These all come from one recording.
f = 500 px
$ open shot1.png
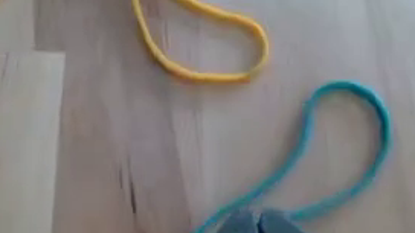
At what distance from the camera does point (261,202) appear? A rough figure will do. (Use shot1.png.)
I'd estimate 152 millimetres.
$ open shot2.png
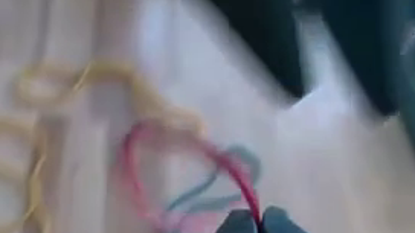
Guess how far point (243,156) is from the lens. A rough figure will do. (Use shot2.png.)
Maybe 355 millimetres.
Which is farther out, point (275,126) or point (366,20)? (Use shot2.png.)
Farther: point (275,126)
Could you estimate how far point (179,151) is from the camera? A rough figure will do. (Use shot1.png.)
Approximately 155 millimetres.
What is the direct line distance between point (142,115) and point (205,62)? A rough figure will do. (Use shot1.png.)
Roughly 29 millimetres.
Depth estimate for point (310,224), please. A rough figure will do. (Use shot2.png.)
Around 338 millimetres.
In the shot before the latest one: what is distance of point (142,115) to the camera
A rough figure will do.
158 millimetres.
